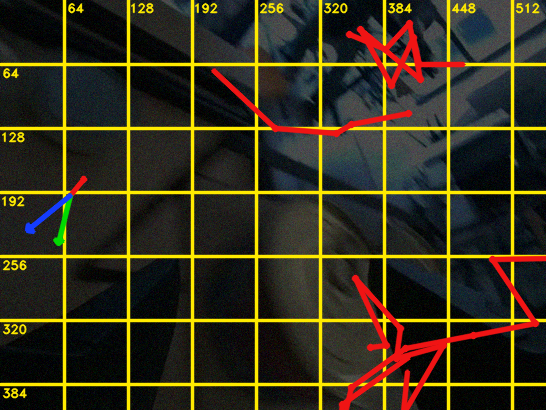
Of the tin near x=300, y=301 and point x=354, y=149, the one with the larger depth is point x=354, y=149.
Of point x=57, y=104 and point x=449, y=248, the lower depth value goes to point x=57, y=104.
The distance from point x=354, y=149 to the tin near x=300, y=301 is 313.1 centimetres.
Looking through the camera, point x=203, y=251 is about 16.6 centimetres away.
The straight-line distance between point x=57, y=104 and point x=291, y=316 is 25.1 centimetres.
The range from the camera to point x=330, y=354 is 13.9 centimetres.
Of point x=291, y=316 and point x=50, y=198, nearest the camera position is point x=291, y=316.
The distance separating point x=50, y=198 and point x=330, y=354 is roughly 24.1 centimetres.
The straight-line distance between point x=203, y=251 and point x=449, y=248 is 339.4 centimetres.
